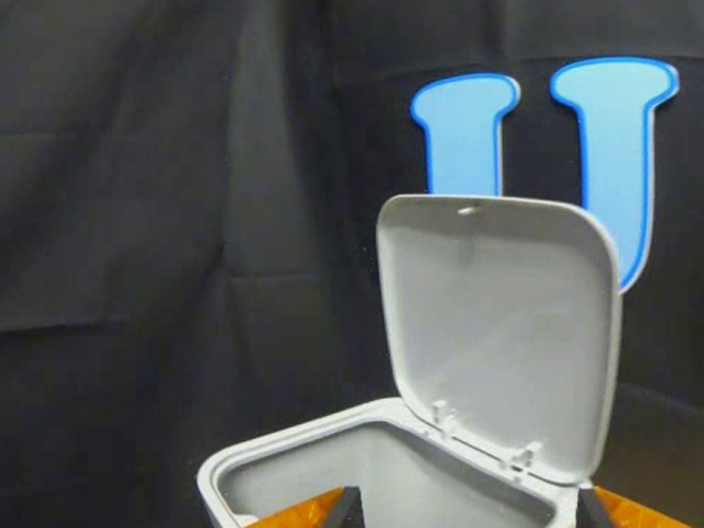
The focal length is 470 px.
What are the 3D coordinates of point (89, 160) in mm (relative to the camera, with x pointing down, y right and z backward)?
(-239, -527, -783)

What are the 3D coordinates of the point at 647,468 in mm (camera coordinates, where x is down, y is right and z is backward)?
(256, 318, -388)

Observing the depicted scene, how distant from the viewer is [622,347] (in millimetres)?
396

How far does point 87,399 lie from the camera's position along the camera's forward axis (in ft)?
2.635

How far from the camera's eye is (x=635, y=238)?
366mm

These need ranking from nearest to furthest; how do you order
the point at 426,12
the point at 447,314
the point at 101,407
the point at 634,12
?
1. the point at 447,314
2. the point at 634,12
3. the point at 426,12
4. the point at 101,407

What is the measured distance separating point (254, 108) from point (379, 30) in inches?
9.18

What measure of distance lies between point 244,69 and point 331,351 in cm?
54.8

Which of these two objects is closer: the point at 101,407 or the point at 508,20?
the point at 508,20

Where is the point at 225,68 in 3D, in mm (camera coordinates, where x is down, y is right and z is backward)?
(-349, -217, -655)

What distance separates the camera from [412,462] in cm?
32.8

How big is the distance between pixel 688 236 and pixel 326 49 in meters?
0.637

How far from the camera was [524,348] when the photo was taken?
24.2cm

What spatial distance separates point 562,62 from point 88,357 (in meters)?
0.935

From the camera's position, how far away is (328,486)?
320mm

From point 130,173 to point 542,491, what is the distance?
79.0 centimetres

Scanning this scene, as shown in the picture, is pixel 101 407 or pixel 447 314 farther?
pixel 101 407

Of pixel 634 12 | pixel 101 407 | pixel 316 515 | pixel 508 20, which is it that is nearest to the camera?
pixel 316 515

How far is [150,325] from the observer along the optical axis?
0.751m

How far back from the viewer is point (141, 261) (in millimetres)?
737

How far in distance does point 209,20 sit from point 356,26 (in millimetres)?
250

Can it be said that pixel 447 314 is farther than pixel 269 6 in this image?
No

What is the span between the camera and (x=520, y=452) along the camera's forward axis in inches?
10.06
